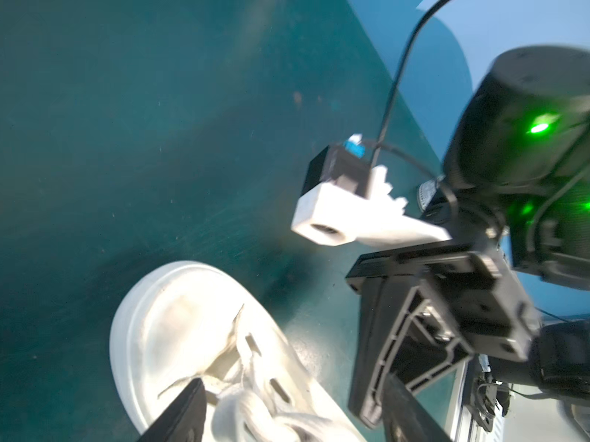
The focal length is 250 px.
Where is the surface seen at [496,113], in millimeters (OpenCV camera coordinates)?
(112, -55, 142)

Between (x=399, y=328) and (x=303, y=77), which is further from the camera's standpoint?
(x=303, y=77)

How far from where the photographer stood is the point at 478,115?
15.3 cm

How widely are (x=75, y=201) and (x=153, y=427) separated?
0.521ft

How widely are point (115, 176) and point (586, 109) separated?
10.93 inches

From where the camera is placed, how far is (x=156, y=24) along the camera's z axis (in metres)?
0.24

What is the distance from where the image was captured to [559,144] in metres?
0.13

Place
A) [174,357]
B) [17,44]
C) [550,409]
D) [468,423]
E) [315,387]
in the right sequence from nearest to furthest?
[174,357] < [315,387] < [17,44] < [468,423] < [550,409]

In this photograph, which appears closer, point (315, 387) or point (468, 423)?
point (315, 387)

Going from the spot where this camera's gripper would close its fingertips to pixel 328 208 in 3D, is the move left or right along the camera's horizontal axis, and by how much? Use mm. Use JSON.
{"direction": "right", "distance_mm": 19}

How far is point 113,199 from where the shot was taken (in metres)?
0.18

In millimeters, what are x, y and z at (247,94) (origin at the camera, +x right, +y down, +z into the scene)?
(-52, -127, 278)

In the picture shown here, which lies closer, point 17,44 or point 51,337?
point 51,337

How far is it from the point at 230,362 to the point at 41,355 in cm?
10.5

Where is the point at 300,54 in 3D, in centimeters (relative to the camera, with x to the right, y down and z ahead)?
(0.8, -21.0, 35.3)

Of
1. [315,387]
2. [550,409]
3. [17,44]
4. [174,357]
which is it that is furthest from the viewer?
[550,409]

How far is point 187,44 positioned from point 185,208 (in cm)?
16.0

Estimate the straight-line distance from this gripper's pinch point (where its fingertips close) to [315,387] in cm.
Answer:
7.9

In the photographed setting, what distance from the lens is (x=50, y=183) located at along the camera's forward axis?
161 mm

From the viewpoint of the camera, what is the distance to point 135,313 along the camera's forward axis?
132mm

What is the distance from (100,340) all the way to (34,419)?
4.3cm

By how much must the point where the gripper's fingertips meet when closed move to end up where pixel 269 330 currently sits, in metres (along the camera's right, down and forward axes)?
(-0.016, 0.012, 0.071)

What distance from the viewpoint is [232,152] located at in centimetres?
24.5

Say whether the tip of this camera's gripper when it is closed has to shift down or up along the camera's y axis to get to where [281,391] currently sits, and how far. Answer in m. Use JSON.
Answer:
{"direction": "down", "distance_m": 0.041}

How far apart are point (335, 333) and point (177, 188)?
197 millimetres

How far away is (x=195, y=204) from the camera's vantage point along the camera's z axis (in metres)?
0.21

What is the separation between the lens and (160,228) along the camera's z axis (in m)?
0.19
